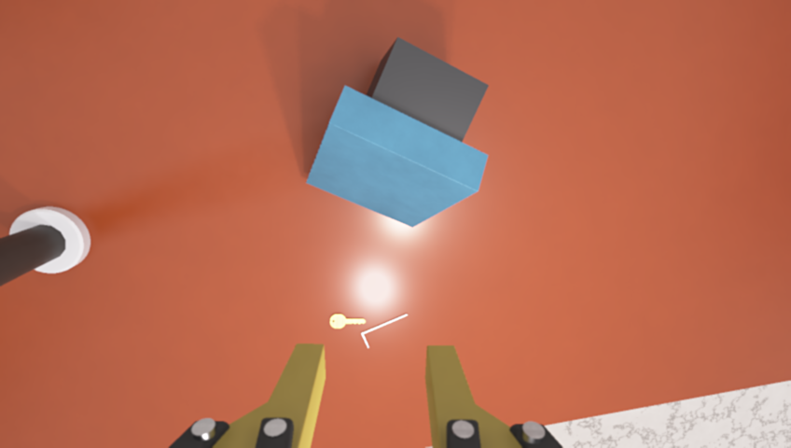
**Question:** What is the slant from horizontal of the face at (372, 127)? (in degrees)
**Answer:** Approx. 27°.

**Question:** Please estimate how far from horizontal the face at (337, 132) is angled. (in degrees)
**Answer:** Approx. 62°.

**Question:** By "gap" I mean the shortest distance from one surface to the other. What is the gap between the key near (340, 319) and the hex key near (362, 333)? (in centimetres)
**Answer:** Approx. 1.5 centimetres.

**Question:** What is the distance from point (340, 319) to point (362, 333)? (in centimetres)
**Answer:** Approx. 4.4 centimetres.

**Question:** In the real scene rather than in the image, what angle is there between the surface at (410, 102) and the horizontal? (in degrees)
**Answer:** Approx. 0°.

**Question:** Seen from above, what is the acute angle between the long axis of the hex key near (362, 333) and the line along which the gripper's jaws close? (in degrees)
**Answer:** Approx. 22°.

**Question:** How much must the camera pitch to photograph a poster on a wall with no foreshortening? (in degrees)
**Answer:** Approx. 74°.

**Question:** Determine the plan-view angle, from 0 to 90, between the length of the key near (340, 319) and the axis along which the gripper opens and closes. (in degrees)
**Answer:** Approx. 4°.

